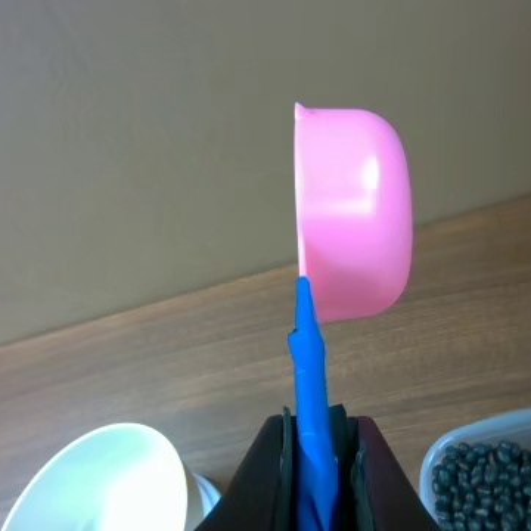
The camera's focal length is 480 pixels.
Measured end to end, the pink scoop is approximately 6.0 centimeters.
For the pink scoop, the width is 3.2 centimeters.
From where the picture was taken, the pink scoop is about 12.8 centimeters away.
